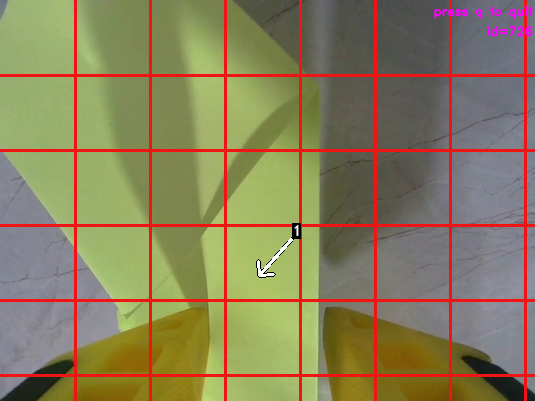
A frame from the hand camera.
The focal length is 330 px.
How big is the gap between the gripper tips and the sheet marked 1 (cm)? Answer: 1.4
